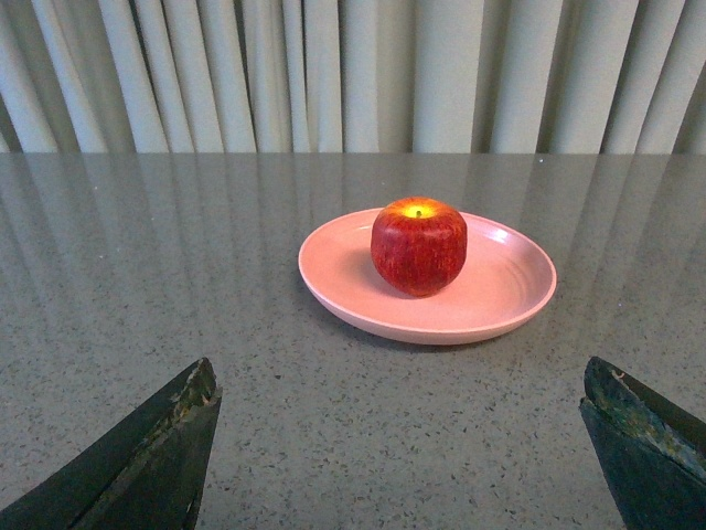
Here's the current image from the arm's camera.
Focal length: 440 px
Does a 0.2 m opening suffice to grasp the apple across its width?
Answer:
yes
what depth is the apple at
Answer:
about 0.298 m
